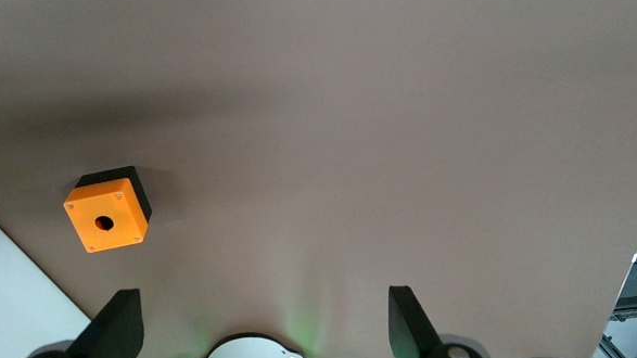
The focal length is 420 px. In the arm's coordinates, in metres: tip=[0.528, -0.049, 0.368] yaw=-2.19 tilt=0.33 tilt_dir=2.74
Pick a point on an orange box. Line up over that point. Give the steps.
Orange box: at (109, 216)
Where the gripper would land: (257, 58)
Error right in the image: about -0.188 m
Error up in the image: about -0.173 m
Image right, in the arm's axes = (cos(yaw), sin(yaw)) = (cos(-2.19), sin(-2.19)) = (-0.580, -0.814)
Image up, in the arm's axes = (-sin(yaw), cos(yaw)) = (0.814, -0.580)
Move = error right * image right + error up * image up = -0.188 * (-0.580, -0.814) + (-0.173) * (0.814, -0.580) = (-0.032, 0.253) m
New position = tip + move = (0.528, -0.049) + (-0.032, 0.253) = (0.496, 0.204) m
Length of the move = sqrt((-0.032)^2 + 0.253^2) = 0.255 m
Lined up before moving (within 0.02 m)? 0.255 >= 0.02, so no
